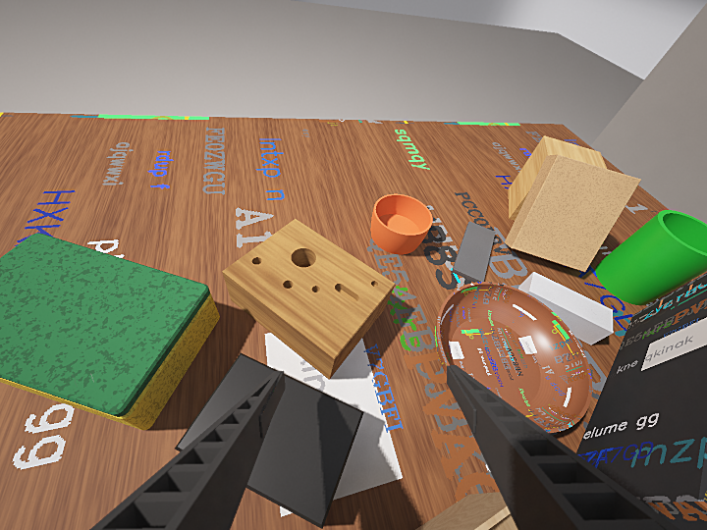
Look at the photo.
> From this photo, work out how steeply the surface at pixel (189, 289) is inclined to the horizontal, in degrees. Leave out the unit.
0
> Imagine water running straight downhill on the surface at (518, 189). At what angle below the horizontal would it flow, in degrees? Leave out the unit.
90
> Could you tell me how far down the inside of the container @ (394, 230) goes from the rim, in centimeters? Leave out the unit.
2
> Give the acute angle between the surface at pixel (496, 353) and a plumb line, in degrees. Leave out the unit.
90
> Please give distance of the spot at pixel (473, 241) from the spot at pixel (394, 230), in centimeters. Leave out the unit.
7
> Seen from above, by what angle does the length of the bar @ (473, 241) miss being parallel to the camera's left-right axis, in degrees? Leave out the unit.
64
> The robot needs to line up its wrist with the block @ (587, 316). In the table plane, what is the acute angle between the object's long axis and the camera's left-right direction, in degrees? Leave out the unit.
30
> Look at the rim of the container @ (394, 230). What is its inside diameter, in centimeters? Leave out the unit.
4
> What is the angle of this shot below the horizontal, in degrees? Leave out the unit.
51
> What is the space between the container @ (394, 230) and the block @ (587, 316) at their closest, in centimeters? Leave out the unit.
8
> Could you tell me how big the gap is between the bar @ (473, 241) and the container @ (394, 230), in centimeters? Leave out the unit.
3
